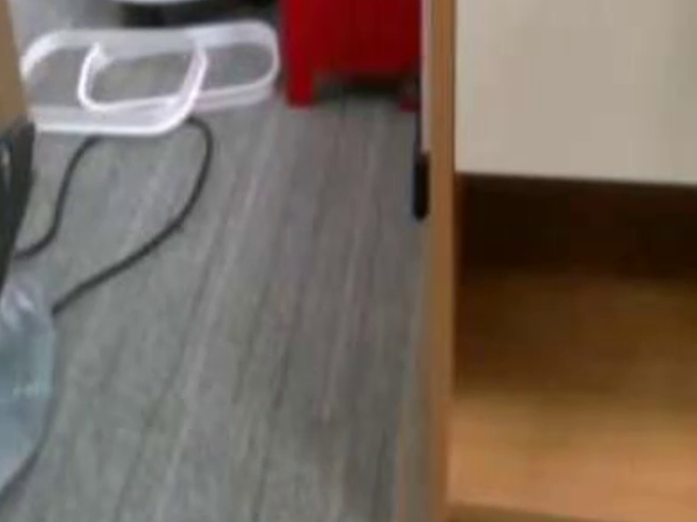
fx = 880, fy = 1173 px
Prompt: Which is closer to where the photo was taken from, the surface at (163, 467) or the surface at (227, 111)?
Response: the surface at (163, 467)

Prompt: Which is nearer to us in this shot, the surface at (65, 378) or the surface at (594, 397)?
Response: the surface at (594, 397)

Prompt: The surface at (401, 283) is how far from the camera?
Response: 84.1 centimetres

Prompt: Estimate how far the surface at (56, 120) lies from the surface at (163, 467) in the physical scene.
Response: 44.4 centimetres

